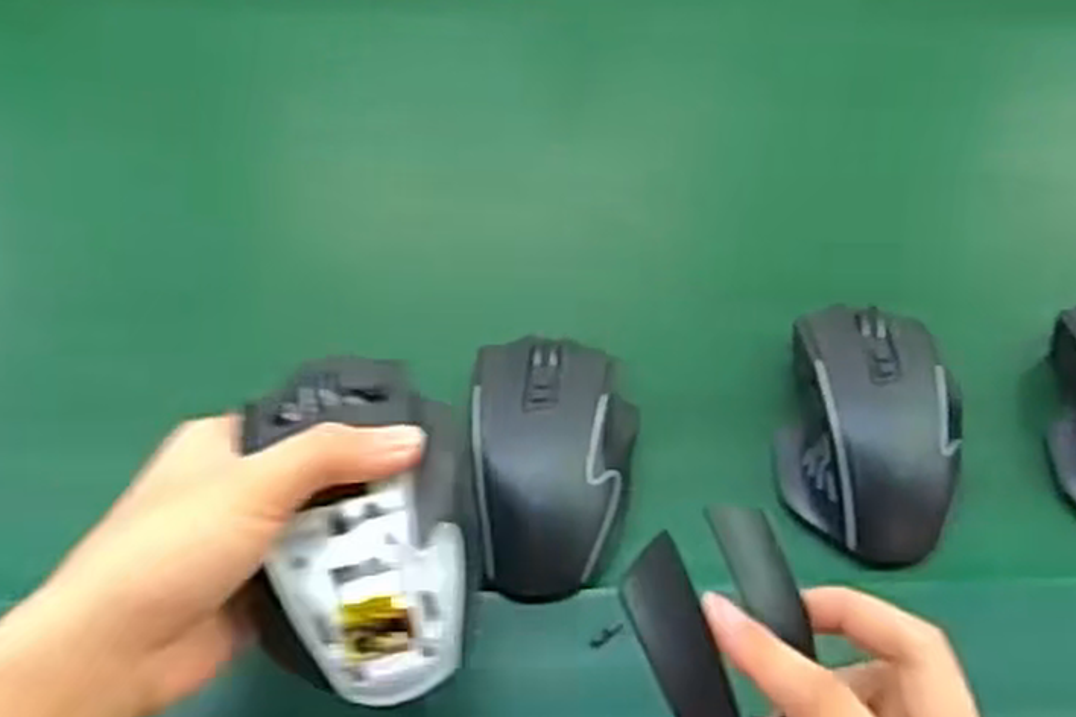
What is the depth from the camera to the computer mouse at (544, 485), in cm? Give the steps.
Edge pixels: (549, 337), (549, 603)
Actual size across the line of sight ≈ 10.6 cm
Apparent size = 603 - 337 = 266 px
Focal length ≈ 1180 px
Distance = focal length × actual size / apparent size = 1180 × 10.6 / 266 = 47.0 cm
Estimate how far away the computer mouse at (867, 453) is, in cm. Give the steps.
Edge pixels: (871, 306), (871, 568)
Actual size across the line of sight ≈ 10.8 cm
Apparent size = 568 - 306 = 262 px
Distance = focal length × actual size / apparent size = 1180 × 10.8 / 262 = 48.6 cm
